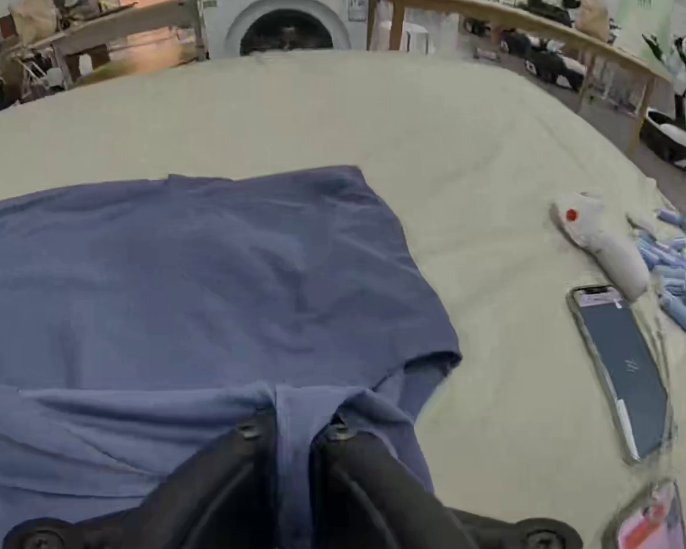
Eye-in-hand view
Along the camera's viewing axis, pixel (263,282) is 20.7 centimetres out.
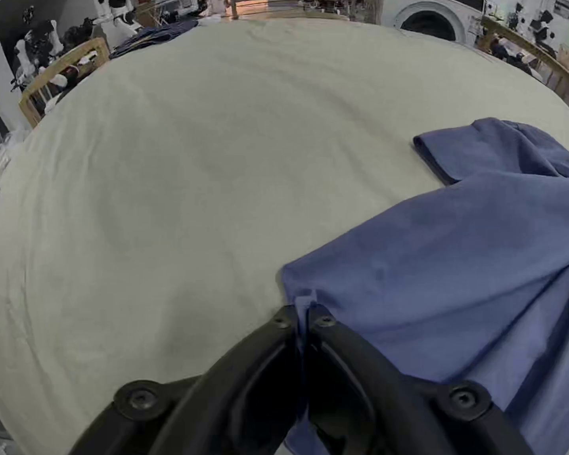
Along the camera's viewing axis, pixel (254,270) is 12.5 centimetres out.
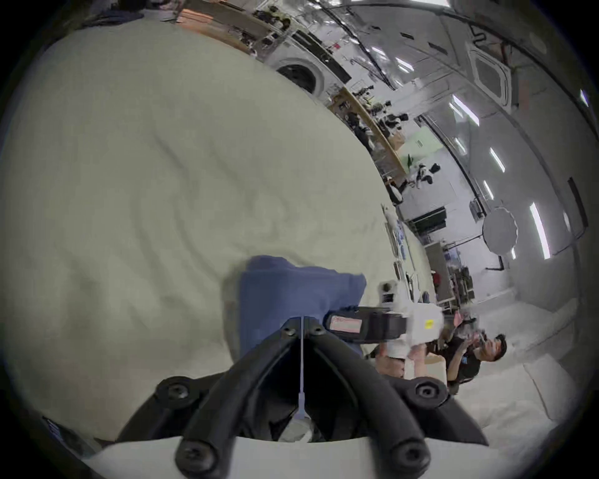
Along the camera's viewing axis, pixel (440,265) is 270.5 centimetres out.
